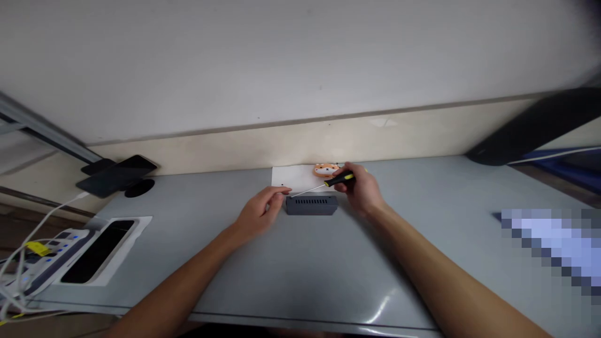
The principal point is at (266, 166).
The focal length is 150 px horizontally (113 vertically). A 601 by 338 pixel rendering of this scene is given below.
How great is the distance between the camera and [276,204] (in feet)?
0.88

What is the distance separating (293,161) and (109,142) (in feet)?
1.67

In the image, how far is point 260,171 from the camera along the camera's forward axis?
46.0cm

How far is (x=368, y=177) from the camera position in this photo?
0.24 meters

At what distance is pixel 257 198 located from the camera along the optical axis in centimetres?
28.6

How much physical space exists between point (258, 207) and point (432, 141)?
0.53 m

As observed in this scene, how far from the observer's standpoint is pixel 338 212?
1.039 feet

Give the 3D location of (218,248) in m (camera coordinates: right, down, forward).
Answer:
(-0.084, 0.190, 0.255)

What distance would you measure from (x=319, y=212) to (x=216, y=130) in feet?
1.14

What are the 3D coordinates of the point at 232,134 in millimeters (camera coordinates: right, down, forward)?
(-90, -108, 379)

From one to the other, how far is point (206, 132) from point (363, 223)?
1.435ft

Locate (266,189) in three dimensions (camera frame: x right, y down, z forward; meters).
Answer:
(-0.001, 0.064, 0.295)

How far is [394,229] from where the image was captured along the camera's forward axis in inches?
8.74

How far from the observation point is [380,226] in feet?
0.79

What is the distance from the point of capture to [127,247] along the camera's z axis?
0.33 meters

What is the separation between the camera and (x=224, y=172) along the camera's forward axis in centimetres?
47.9

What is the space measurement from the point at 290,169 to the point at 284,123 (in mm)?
179

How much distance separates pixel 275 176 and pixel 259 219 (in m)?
0.19
